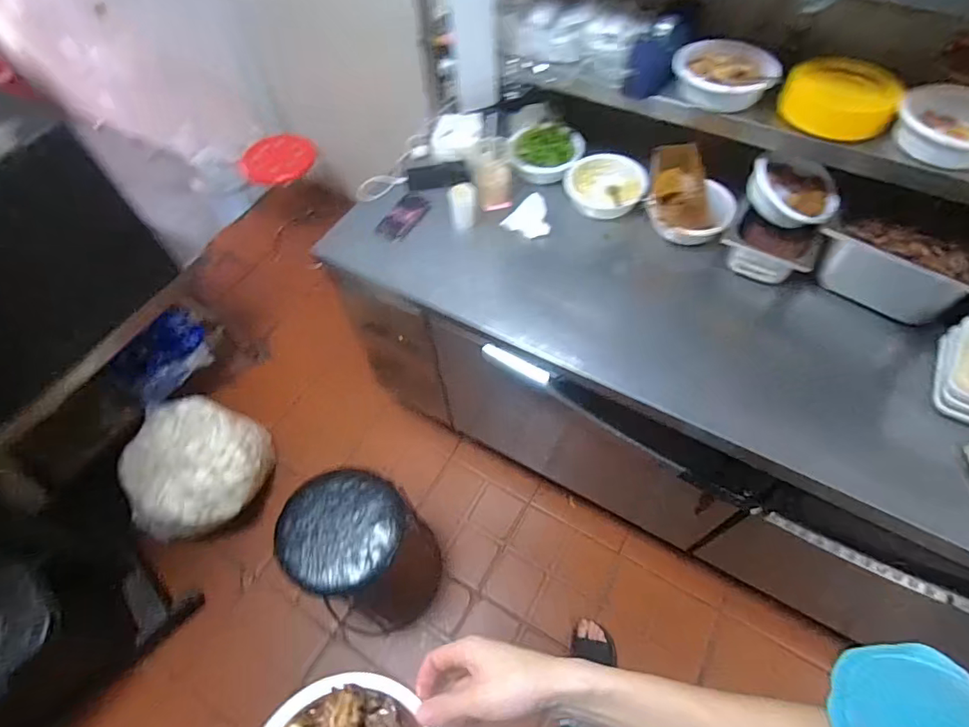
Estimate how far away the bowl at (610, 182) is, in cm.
114.1
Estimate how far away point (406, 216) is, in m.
1.126
